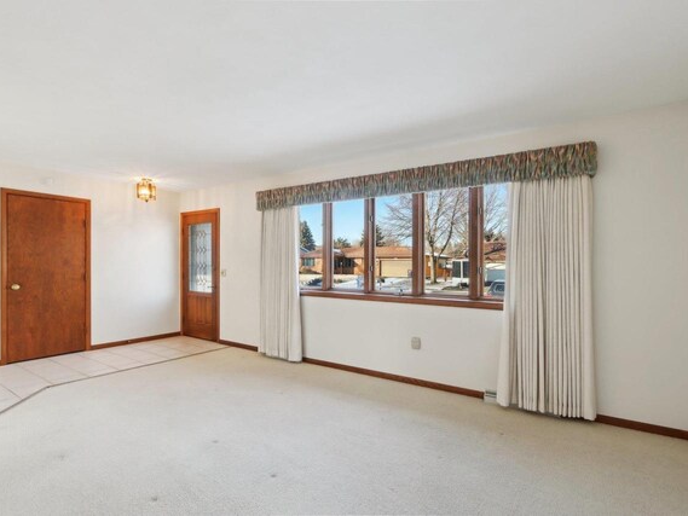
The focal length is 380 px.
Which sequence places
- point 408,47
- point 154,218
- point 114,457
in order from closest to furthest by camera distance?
point 408,47, point 114,457, point 154,218

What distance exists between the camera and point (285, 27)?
6.31ft

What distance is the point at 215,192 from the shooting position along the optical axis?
5.98 metres

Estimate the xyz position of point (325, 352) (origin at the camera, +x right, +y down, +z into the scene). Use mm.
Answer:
(-216, 1167, 4674)

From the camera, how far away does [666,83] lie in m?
2.39

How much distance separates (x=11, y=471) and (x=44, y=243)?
3561 mm

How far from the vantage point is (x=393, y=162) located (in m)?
4.11

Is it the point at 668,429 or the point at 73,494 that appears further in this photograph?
the point at 668,429

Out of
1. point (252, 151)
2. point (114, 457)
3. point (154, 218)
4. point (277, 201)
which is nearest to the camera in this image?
point (114, 457)

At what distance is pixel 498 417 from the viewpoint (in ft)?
10.1

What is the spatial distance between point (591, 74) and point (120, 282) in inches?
243

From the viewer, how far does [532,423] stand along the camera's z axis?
2960 millimetres

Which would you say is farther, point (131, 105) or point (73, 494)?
point (131, 105)

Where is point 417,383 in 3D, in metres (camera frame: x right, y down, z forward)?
(0.78, 1.31, 3.91)

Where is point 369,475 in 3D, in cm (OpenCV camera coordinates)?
(16, 133, 230)

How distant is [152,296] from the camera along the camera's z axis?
6150 millimetres

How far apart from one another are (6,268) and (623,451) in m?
6.47

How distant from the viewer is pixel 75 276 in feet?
17.4

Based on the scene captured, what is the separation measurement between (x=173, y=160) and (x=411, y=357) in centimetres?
347

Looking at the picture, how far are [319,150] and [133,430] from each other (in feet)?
9.82

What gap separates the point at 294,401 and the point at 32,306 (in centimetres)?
385

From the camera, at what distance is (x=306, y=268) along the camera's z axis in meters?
5.05
